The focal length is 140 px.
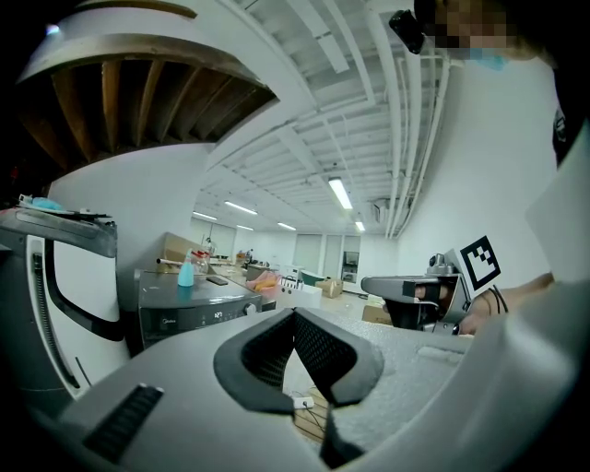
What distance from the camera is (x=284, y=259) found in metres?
5.87

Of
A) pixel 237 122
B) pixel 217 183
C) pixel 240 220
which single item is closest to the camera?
pixel 237 122

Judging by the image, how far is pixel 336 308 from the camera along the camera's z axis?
12.380 ft

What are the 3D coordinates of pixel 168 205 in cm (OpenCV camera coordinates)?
(-158.1, -39.3, 137.4)

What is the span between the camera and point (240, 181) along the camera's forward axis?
9.964 ft

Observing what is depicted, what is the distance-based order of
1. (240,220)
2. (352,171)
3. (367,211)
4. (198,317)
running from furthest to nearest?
(240,220) > (367,211) > (352,171) > (198,317)

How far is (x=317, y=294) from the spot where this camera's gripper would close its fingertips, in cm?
366.3

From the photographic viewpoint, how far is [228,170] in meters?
2.60

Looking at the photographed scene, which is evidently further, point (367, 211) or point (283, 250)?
point (283, 250)

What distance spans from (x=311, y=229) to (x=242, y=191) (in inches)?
127.39

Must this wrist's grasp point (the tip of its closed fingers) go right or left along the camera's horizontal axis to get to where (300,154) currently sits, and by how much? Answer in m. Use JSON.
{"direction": "right", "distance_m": 0.087}

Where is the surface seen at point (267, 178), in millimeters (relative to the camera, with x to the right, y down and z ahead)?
(-588, -1306, 2960)

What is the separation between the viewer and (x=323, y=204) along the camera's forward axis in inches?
152.70

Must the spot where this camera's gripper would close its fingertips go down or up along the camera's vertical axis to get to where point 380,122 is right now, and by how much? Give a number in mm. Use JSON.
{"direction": "up", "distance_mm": 1347}

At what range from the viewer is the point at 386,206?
2868 millimetres

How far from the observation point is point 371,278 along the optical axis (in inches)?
6.16

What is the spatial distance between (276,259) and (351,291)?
3498 mm

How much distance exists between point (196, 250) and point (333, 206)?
3501mm

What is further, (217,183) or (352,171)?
(217,183)

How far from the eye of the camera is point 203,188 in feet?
12.04

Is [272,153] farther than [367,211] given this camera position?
No

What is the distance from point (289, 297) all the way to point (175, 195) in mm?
3135

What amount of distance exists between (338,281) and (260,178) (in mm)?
4567

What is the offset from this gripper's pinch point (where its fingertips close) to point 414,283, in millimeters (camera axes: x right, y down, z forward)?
(127, 0, 12)

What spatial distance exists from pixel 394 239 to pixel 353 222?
2.10 meters

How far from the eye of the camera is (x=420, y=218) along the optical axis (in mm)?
2181

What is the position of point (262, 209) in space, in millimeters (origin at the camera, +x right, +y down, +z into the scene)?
(-1191, -1000, 5090)
